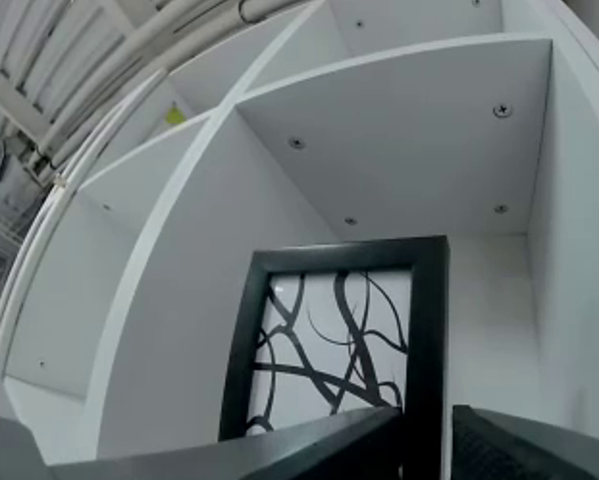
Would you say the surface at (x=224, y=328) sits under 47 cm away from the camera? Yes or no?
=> Yes
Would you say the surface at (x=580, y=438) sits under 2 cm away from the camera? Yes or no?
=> No
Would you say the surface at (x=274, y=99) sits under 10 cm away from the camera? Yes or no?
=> No
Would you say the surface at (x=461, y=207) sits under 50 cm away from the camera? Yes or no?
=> Yes
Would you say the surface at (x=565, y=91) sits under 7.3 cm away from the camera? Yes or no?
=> No
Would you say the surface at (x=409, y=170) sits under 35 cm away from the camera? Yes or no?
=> Yes
